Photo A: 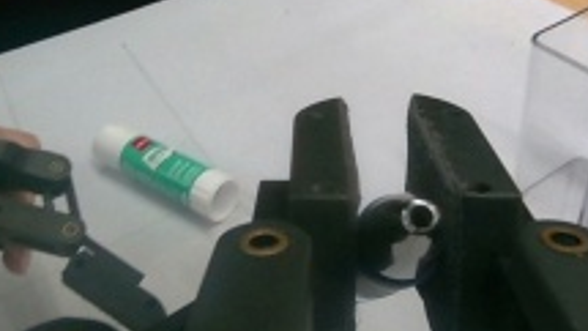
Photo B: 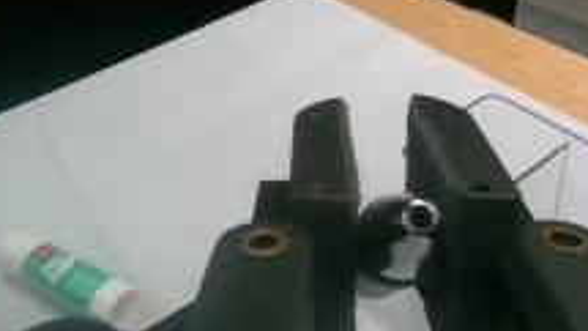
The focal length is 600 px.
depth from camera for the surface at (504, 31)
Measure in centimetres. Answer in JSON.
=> {"estimate_cm": 53.5}
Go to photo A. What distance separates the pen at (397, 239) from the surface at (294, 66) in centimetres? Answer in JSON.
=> {"estimate_cm": 35.6}
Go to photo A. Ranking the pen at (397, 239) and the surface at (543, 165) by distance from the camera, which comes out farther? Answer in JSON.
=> {"estimate": "surface at (543, 165)"}
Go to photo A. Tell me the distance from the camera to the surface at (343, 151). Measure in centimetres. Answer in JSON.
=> {"estimate_cm": 9.0}
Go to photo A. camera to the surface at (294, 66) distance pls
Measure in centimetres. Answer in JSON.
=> {"estimate_cm": 42.9}
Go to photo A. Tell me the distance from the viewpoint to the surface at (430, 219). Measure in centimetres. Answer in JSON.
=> {"estimate_cm": 8.1}
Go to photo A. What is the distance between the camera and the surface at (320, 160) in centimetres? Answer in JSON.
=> {"estimate_cm": 8.7}
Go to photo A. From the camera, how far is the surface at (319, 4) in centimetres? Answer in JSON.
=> {"estimate_cm": 49.2}
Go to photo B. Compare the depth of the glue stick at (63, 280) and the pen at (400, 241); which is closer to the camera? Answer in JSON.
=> {"estimate": "pen"}
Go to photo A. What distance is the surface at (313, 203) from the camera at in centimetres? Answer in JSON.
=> {"estimate_cm": 7.8}
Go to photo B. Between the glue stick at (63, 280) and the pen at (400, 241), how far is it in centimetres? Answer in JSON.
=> {"estimate_cm": 29.1}
